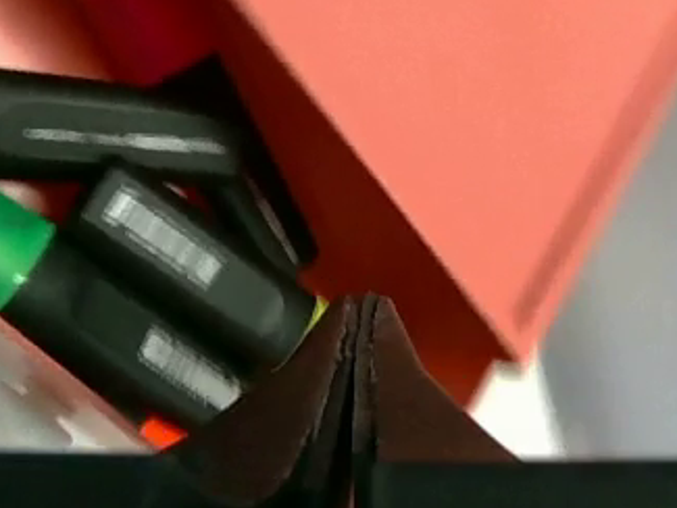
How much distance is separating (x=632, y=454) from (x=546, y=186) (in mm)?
430

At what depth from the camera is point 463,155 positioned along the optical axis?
0.221m

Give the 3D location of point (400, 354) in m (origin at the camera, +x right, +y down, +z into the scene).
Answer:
(0.009, 0.014, 0.113)

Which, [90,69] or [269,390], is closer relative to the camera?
[269,390]

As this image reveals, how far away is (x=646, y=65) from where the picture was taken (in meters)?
0.279

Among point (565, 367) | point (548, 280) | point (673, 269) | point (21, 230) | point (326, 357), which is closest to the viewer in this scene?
point (326, 357)

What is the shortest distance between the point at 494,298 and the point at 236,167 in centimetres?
8.1

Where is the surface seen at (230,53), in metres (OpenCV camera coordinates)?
(-0.028, -0.053, 0.214)

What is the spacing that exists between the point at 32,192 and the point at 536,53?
0.147m

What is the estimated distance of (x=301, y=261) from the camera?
0.844 feet

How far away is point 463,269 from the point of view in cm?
22.1

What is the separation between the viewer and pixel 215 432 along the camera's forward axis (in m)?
0.087

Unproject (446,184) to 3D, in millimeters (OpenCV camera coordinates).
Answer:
(29, -19, 217)

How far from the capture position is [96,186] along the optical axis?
0.200 meters

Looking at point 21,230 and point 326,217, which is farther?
point 326,217

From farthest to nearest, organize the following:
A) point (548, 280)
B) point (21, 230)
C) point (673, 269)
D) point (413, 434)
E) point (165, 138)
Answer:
point (673, 269)
point (548, 280)
point (165, 138)
point (21, 230)
point (413, 434)

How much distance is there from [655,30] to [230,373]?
0.623ft

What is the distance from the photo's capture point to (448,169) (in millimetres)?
218

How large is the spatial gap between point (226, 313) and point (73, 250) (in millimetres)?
42

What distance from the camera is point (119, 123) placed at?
20.8 cm

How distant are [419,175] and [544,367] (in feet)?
1.515

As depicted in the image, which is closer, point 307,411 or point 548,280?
point 307,411

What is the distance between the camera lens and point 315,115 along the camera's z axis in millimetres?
198
